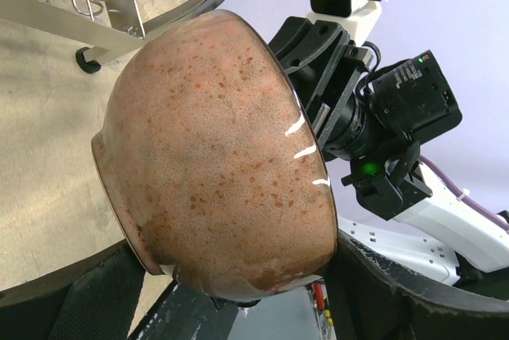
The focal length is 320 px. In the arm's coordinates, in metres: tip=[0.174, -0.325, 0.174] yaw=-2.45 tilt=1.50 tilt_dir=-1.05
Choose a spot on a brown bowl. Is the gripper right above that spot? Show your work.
Brown bowl: pixel (211, 166)
Where the gripper would land: (6, 274)
Offset right in the image ≈ -0.056 m, ignoring height (the point only appears right of the landing spot because of the viewpoint)
Offset up in the image ≈ -0.002 m
Image right, in the arm's axes = (cos(yaw), sin(yaw)) = (cos(-2.45), sin(-2.45)) = (-0.770, -0.638)
Image up, in the arm's axes = (-sin(yaw), cos(yaw)) = (0.638, -0.770)
Move = offset right × image right + offset up × image up = -0.056 × (-0.770, -0.638) + (-0.002) × (0.638, -0.770) = (0.042, 0.037) m
Target = tip + move = (0.174, -0.325) + (0.042, 0.037) = (0.216, -0.288) m
Length of the move = √(0.042² + 0.037²) = 0.056 m
Lined up (within 0.02 m)? 0.056 ≥ 0.02, so no
